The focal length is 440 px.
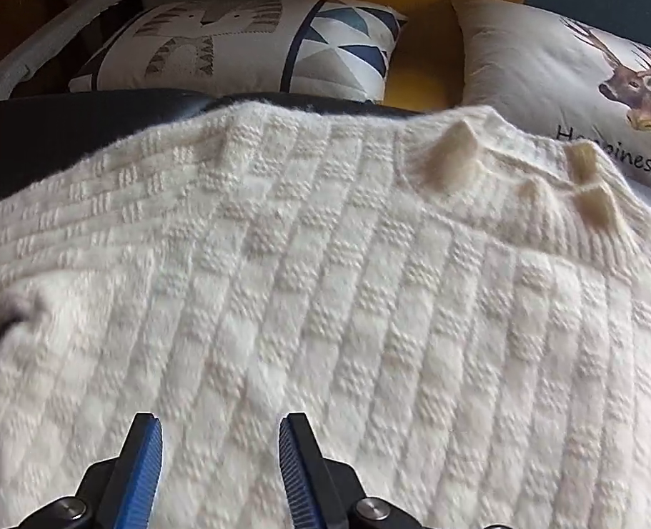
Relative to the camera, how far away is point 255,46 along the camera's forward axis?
55.1 centimetres

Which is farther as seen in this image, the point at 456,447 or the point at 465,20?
the point at 465,20

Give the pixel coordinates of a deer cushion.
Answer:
[607, 92]

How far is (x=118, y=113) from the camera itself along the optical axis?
331 mm

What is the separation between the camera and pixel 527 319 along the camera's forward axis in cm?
18.9

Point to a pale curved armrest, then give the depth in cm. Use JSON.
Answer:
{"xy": [58, 28], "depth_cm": 59.6}

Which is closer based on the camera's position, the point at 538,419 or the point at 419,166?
the point at 538,419

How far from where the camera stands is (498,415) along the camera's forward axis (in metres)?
0.164

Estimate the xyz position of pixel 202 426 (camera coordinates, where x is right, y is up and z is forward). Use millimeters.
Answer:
(-47, -64, 159)

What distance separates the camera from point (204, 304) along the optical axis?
7.63 inches

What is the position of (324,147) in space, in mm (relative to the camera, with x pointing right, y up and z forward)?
(1, 68, 251)

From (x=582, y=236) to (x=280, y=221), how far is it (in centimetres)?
16.6

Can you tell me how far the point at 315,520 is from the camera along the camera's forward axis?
0.246ft

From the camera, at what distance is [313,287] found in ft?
0.656

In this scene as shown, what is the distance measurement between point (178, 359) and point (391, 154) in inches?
6.34

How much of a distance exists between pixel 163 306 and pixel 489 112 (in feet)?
0.769

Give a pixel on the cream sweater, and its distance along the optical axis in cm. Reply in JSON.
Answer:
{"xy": [300, 272], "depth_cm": 20.4}

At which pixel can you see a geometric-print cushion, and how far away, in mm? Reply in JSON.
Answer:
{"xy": [265, 43], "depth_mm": 550}

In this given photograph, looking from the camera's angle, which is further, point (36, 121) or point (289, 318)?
point (36, 121)

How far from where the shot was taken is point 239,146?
0.792 feet

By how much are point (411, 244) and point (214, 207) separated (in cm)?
10.3
